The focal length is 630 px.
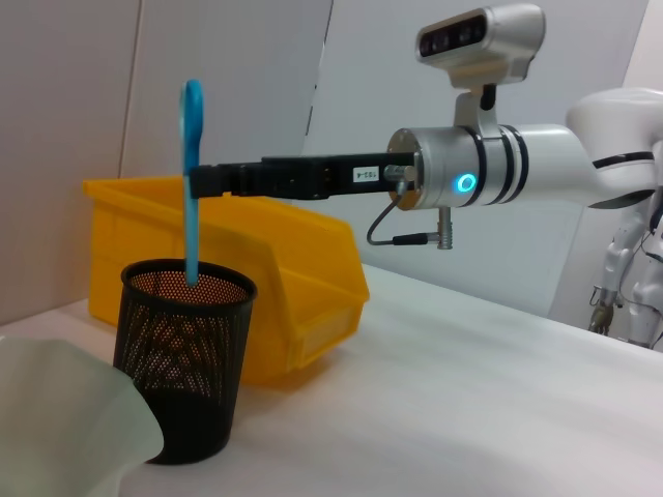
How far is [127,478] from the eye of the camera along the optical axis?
1.186ft

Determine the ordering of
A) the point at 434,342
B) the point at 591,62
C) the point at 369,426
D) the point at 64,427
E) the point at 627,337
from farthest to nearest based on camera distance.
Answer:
1. the point at 627,337
2. the point at 591,62
3. the point at 434,342
4. the point at 369,426
5. the point at 64,427

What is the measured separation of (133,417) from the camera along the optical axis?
325 millimetres

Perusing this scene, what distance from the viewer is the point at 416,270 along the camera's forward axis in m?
0.914

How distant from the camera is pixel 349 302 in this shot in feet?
1.796

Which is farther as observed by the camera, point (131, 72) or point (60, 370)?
point (131, 72)

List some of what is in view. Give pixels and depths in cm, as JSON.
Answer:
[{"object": "holder", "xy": [185, 363], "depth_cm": 36.8}]

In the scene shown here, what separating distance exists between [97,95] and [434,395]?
38.3 cm

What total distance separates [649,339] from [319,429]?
5.373 ft

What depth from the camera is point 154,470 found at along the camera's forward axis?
0.373 metres

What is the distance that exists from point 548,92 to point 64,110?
0.581 meters

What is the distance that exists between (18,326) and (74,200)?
11.4 centimetres

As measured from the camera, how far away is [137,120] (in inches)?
23.17

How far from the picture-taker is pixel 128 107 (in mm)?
573

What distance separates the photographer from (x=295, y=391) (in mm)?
500

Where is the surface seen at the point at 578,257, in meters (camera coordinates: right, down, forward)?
(0.980, 0.024, 2.453)

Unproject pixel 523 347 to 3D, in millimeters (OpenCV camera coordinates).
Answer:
(223, 108, 710)

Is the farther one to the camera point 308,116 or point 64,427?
point 308,116
